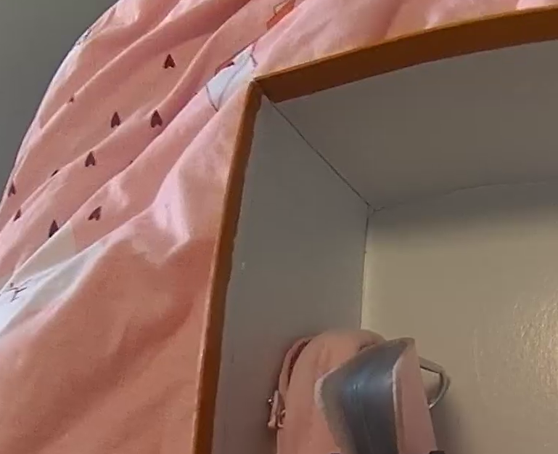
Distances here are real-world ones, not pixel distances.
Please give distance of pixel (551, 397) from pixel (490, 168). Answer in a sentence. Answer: The 3D distance between pixel (551, 397) and pixel (490, 168) comes to 105 millimetres.
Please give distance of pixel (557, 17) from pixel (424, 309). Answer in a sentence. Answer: The 3D distance between pixel (557, 17) and pixel (424, 309) comes to 136 millimetres.
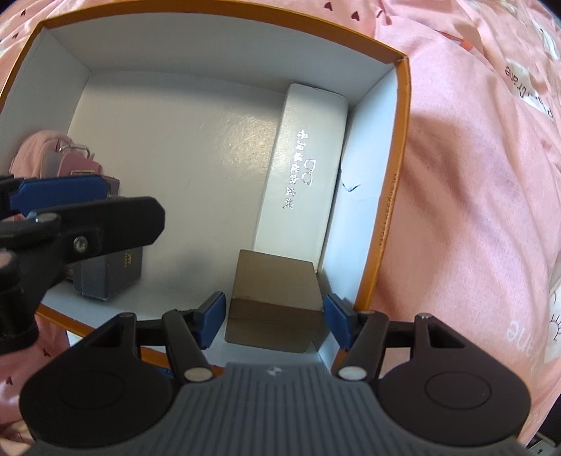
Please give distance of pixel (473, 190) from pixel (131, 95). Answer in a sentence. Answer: The 3D distance between pixel (473, 190) and pixel (131, 95) comes to 319 millimetres.
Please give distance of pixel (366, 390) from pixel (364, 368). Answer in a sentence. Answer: The 3D distance between pixel (366, 390) and pixel (364, 368) comes to 10 millimetres.
